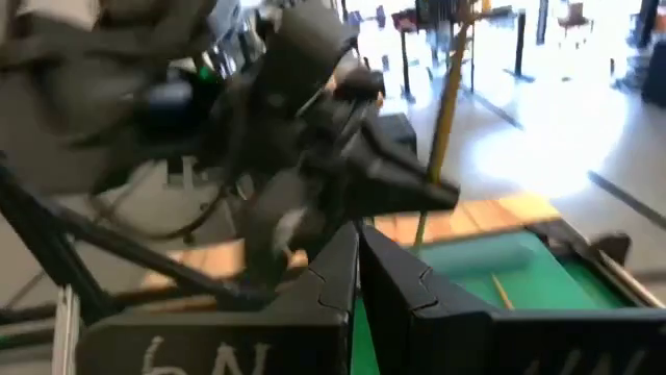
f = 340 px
Which of the spot at pixel 211,134 and the spot at pixel 363,85 is at the greater distance from the camera?
a: the spot at pixel 363,85
b: the spot at pixel 211,134
Answer: a: the spot at pixel 363,85
is the spot at pixel 509,89 more distant from the lens than the spot at pixel 387,124
a: No
b: Yes
Answer: b: Yes
If I'm looking through this camera, how far away is the spot at pixel 569,35?
a: 2.7 m
b: 4.2 m
c: 1.8 m
Answer: b: 4.2 m
What depth does the camera see the spot at pixel 514,142 at?
a: 5.4 m
b: 2.8 m
c: 1.5 m
d: 0.8 m
Answer: b: 2.8 m
Work out how far the spot at pixel 637,90 is from the camera's viewpoint.
a: 2.2 m
b: 1.5 m
c: 3.2 m
d: 1.0 m
Answer: c: 3.2 m
